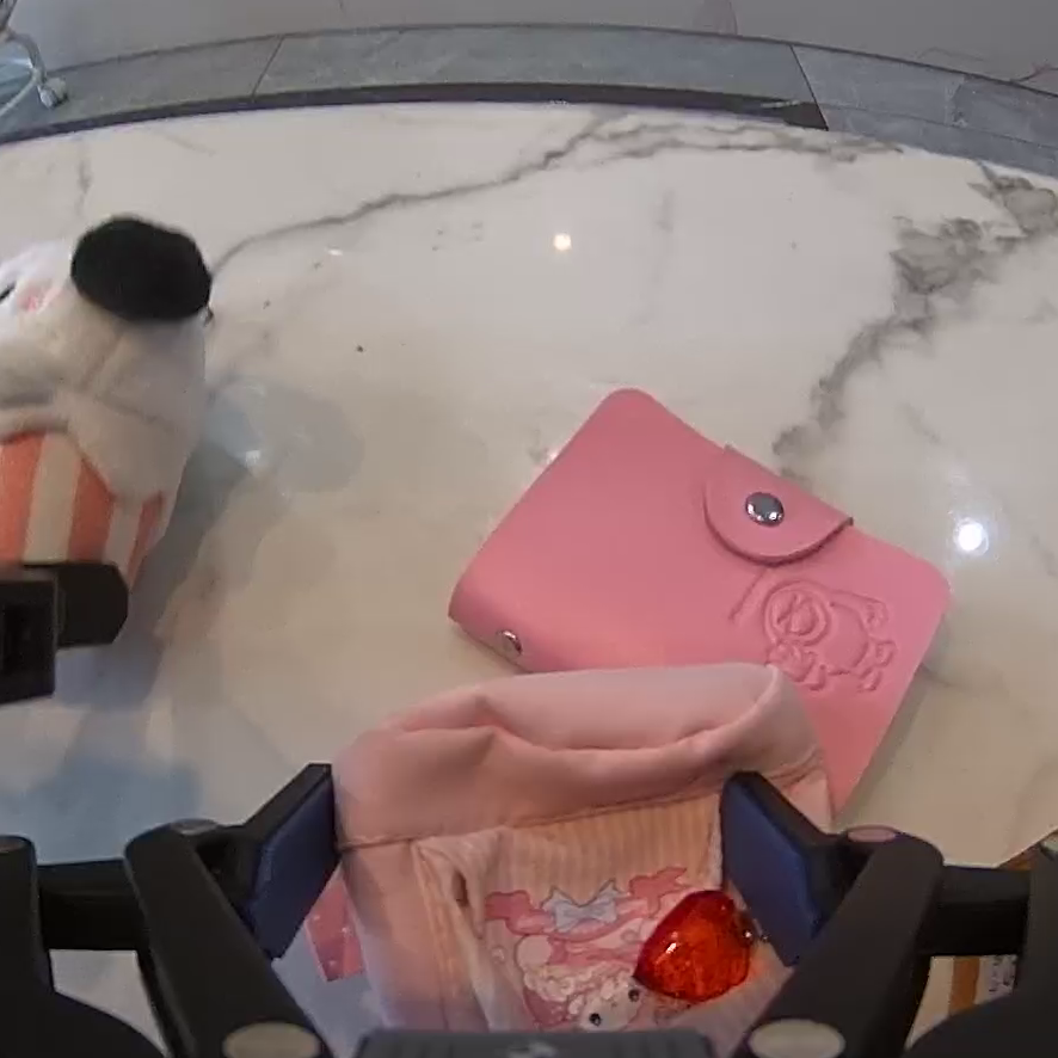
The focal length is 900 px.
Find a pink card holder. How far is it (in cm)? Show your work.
Position in the image: (654, 545)
Edges: (524, 495), (893, 717)
Apparent size = sqrt((893 - 524)^2 + (717 - 495)^2) = 431 px
Actual size: about 10.3 cm
Depth = focal length * actual size / apparent size = 900 * 10.3 / 431 = 21.5 cm
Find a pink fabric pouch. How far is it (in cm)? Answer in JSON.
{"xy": [522, 825], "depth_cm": 13.2}
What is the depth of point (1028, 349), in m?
0.286
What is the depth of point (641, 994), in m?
0.123
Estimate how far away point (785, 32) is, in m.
1.185
